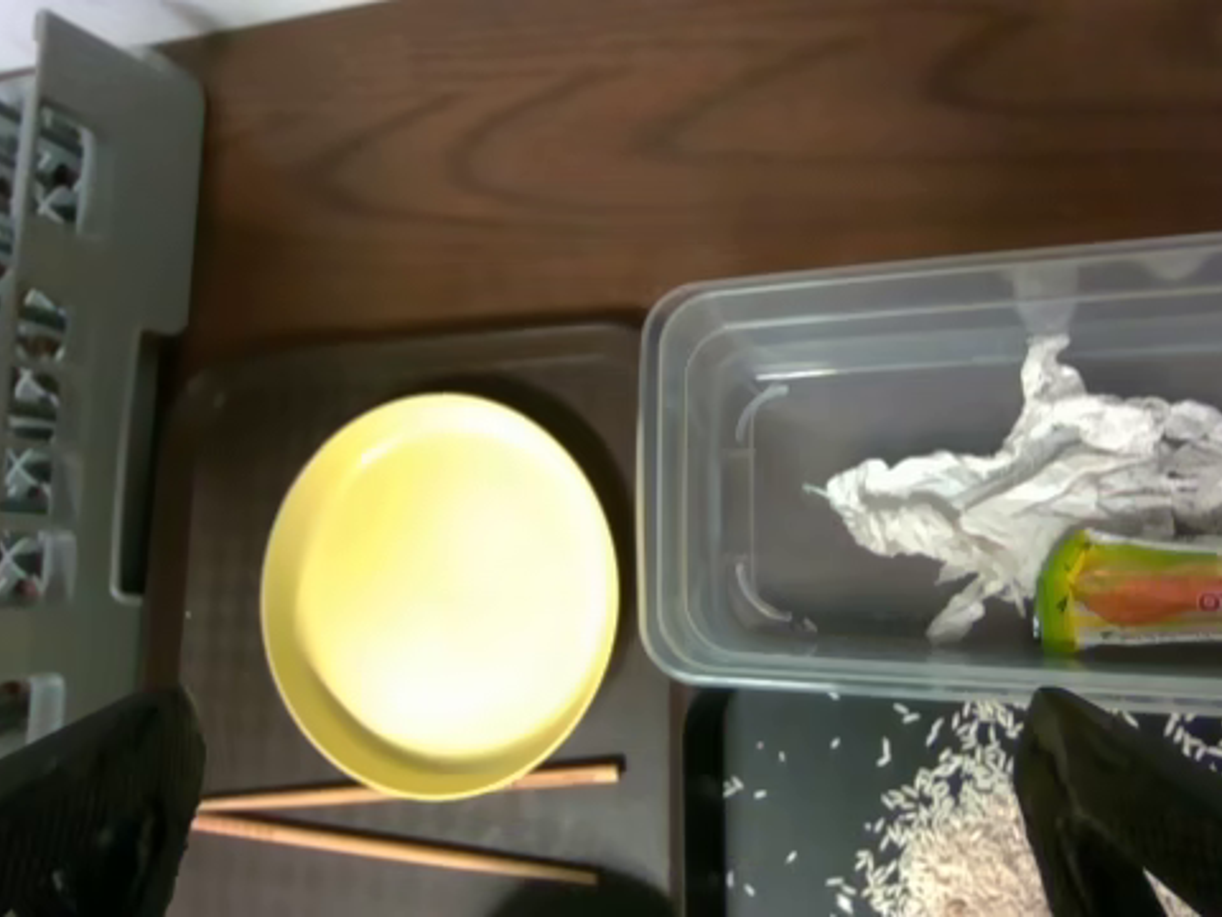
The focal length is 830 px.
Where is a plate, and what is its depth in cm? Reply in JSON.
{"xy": [439, 574], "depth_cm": 40.4}
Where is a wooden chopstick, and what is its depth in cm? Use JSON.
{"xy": [268, 831], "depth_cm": 41.4}
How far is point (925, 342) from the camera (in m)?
0.318
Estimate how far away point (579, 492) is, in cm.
37.8
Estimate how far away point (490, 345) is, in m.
0.414
